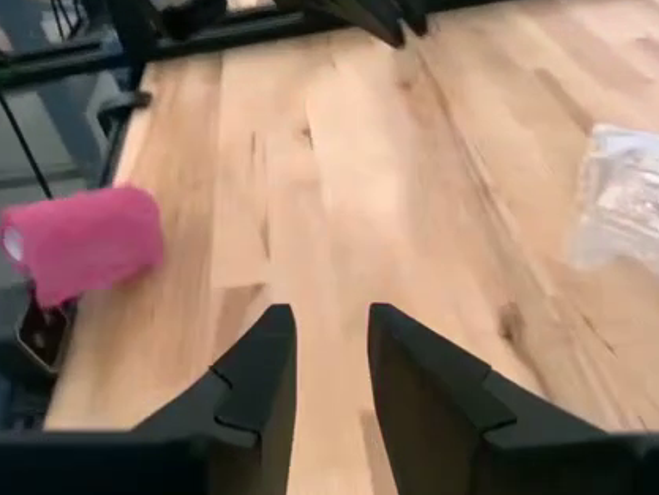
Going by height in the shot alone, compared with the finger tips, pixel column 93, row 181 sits higher.
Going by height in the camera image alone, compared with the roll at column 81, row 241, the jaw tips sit lower.
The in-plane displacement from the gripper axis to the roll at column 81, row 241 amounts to 143 millimetres to the left and 59 millimetres down.
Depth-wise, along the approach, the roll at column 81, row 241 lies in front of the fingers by 211 millimetres.
